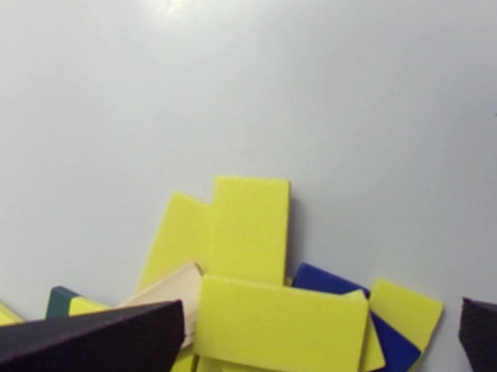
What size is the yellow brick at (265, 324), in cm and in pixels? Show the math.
True size ≈ 4.2 cm
Edges: (199, 315), (363, 339)
Apparent size = sqrt((363 - 199)^2 + (339 - 315)^2) = 166 px
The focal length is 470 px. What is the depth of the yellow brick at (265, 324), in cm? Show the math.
Distance from the camera = focal length * true size / apparent size = 470 * 4.2 / 166 = 11.9 cm
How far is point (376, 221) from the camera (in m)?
0.137
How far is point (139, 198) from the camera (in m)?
0.140
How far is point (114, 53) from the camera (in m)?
0.145
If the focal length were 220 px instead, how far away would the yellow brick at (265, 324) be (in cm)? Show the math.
Distance from the camera = focal length * true size / apparent size = 220 * 4.2 / 166 = 5.6 cm
